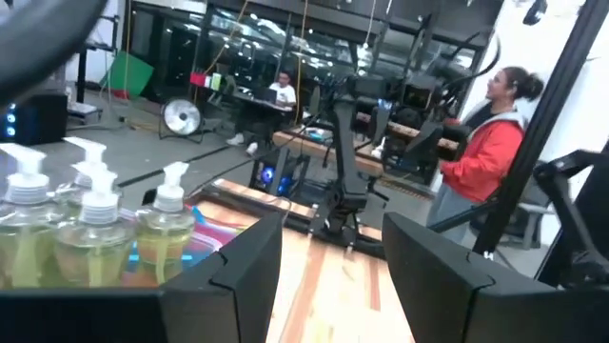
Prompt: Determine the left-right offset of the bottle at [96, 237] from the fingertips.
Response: left: 20.5 cm

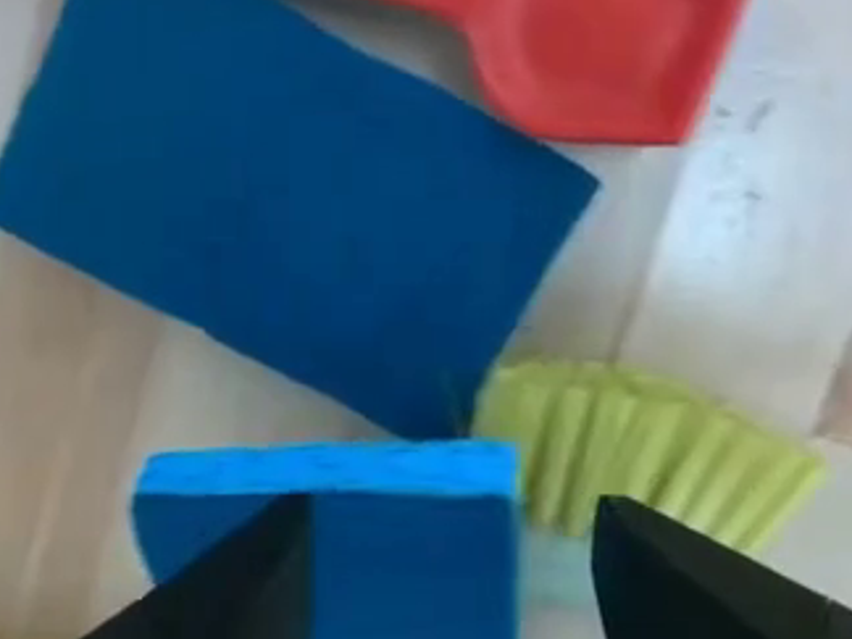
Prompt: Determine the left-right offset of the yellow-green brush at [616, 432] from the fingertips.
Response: right: 3.6 cm

